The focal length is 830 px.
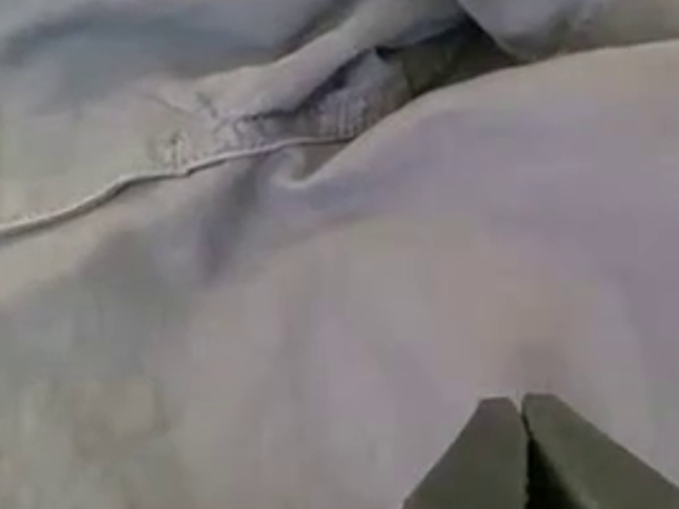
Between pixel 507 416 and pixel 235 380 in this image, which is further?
pixel 235 380

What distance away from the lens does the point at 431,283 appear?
0.664 feet

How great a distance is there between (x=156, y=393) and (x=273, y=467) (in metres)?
0.038

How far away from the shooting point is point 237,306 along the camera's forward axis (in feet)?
0.717

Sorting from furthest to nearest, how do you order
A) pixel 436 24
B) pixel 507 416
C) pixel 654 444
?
pixel 436 24, pixel 654 444, pixel 507 416

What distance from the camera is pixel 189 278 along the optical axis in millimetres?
224

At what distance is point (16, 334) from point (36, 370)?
0.012 m

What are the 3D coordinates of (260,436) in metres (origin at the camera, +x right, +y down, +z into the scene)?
(-0.019, 0.044, 0.200)

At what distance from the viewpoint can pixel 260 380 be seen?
0.677ft

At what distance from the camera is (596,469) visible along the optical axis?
7.8 centimetres

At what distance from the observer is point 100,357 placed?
0.218 metres

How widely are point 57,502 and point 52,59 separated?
132mm

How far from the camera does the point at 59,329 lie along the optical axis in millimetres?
222

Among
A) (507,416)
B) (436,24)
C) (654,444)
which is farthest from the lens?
(436,24)

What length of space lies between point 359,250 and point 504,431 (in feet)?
0.417

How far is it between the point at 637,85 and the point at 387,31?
7.3cm

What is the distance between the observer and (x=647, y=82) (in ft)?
0.626

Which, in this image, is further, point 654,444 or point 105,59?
point 105,59

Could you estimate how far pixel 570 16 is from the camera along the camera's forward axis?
20.3 centimetres

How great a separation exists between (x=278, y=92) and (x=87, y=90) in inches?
2.40

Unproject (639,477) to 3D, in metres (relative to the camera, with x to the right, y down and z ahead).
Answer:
(0.029, 0.021, 0.076)

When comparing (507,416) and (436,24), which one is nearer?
(507,416)

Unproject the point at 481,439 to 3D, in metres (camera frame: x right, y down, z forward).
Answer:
(0.015, 0.020, 0.087)
